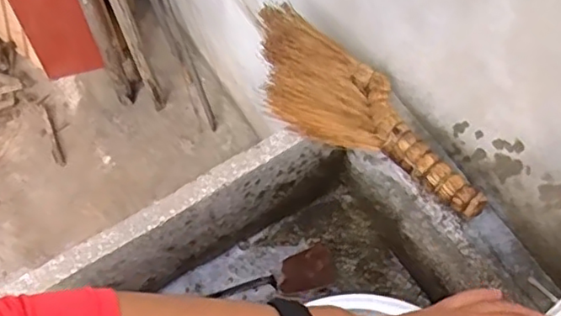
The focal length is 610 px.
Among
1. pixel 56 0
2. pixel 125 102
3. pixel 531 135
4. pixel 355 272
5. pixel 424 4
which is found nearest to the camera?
pixel 531 135

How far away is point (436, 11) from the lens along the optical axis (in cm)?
60.0

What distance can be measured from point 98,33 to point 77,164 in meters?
0.34

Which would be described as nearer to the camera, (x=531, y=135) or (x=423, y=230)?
(x=531, y=135)

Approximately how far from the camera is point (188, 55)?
1.66m

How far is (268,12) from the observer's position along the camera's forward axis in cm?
81.4

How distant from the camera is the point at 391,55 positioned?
72.5 centimetres

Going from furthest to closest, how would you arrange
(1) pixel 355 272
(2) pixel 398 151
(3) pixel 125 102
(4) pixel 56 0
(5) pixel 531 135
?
(3) pixel 125 102 > (4) pixel 56 0 > (1) pixel 355 272 > (2) pixel 398 151 > (5) pixel 531 135

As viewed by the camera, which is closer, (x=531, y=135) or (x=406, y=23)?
(x=531, y=135)

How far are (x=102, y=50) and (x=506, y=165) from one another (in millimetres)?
1167

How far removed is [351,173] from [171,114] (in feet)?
3.15

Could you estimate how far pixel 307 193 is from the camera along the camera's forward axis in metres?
0.89

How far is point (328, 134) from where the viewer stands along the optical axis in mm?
715

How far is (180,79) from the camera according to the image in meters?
1.71

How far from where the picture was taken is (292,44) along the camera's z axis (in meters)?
0.77

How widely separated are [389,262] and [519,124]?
0.36 metres

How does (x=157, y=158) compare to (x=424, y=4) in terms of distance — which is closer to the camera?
(x=424, y=4)

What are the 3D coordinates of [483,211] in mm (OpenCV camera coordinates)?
(224, 59, 669)

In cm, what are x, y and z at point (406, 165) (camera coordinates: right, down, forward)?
(14.1, 0.9, 68.0)

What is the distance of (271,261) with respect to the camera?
876mm

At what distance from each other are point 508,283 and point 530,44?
0.27 m

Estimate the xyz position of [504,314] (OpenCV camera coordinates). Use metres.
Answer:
(0.162, 0.114, 0.439)

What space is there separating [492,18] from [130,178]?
48.06 inches
